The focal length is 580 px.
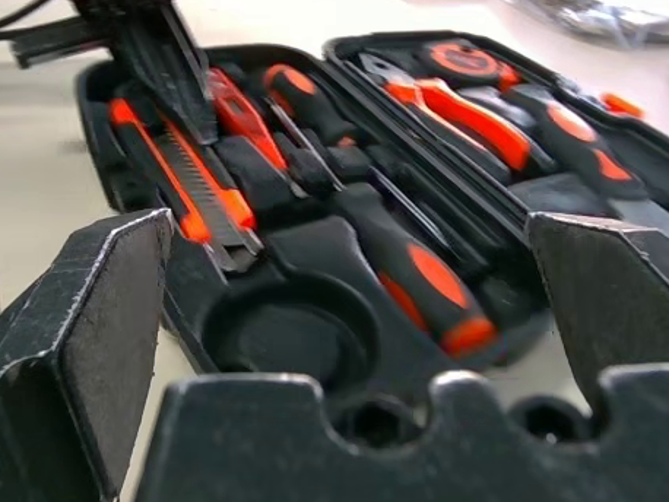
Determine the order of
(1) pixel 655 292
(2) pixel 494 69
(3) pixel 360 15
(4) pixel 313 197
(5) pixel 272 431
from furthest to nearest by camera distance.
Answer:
(3) pixel 360 15 → (2) pixel 494 69 → (4) pixel 313 197 → (1) pixel 655 292 → (5) pixel 272 431

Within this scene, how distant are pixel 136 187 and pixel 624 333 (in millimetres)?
204

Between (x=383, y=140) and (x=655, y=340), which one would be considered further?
(x=383, y=140)

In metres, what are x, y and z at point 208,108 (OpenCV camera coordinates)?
(-0.060, -0.068, 0.269)

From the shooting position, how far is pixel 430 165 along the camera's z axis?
271 millimetres

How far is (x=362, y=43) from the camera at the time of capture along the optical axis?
1.228ft

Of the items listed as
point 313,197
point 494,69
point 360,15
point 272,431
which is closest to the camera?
point 272,431

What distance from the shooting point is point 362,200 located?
0.25 m

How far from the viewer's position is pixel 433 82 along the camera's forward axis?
347 mm

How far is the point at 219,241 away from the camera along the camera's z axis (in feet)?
0.74

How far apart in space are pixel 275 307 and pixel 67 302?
151mm

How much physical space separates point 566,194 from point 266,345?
0.16m

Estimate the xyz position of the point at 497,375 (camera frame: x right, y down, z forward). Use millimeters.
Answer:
(62, 48, 228)

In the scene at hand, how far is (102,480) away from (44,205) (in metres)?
0.21

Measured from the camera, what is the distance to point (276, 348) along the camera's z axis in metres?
0.20

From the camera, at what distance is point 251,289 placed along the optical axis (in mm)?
212

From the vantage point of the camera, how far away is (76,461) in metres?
0.07

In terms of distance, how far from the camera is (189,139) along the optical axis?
0.26m

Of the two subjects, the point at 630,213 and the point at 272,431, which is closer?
the point at 272,431

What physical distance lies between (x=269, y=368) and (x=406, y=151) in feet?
0.45

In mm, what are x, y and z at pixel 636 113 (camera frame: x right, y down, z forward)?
(201, -93, 386)

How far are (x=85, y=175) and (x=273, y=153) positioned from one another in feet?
0.30

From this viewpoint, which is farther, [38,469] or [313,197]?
[313,197]
